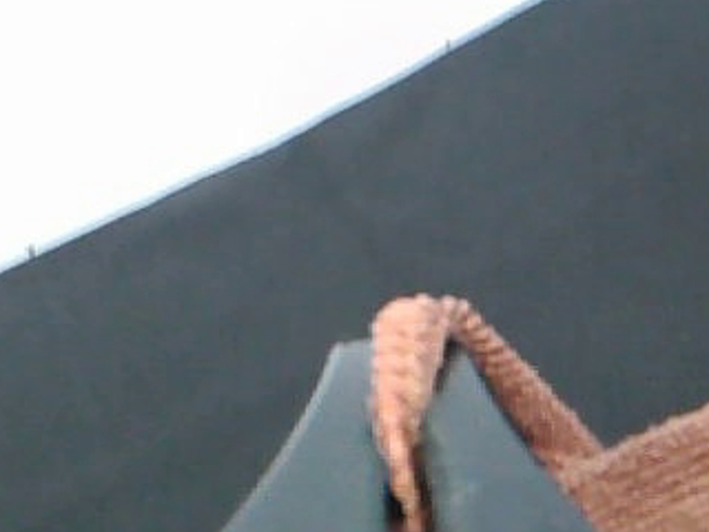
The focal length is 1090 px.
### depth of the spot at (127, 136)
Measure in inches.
Its depth is about 36.1 inches.

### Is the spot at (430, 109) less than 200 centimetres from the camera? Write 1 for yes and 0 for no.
1

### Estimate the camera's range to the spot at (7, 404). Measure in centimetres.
It's roughly 78.2 centimetres from the lens.

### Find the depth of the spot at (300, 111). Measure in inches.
About 37.9 inches from the camera.

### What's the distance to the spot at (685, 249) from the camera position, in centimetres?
Looks like 65.9 centimetres.

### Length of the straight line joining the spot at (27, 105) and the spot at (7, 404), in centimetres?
~24.2 centimetres

